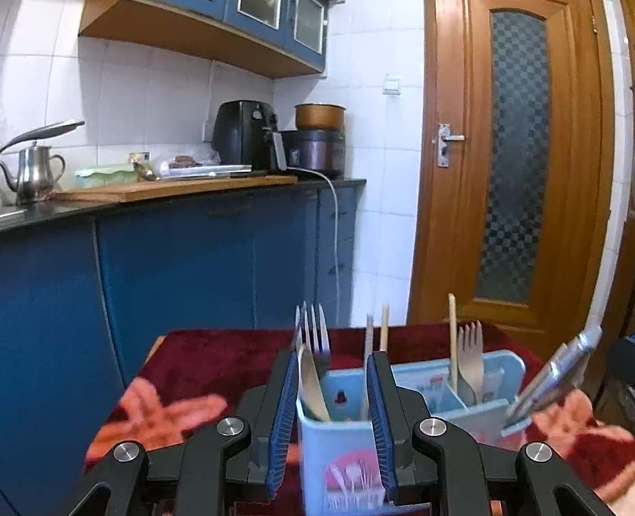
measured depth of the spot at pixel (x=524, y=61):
3.6 ft.
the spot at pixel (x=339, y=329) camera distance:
1.8 ft.
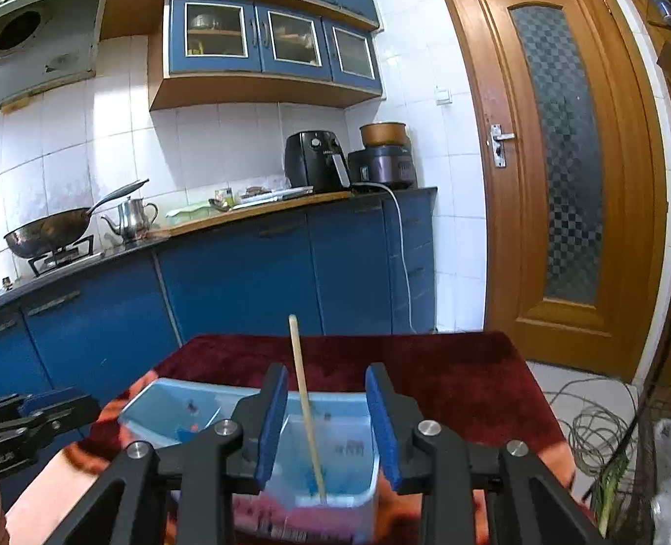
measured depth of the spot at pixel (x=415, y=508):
0.6 ft.
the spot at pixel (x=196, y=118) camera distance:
3.5 ft.
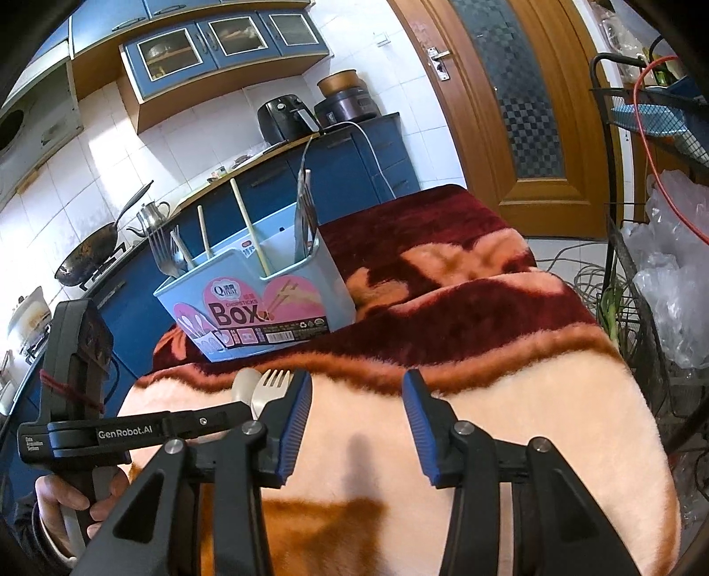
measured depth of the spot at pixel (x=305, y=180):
0.5 ft.
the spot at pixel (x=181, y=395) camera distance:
0.8 ft.
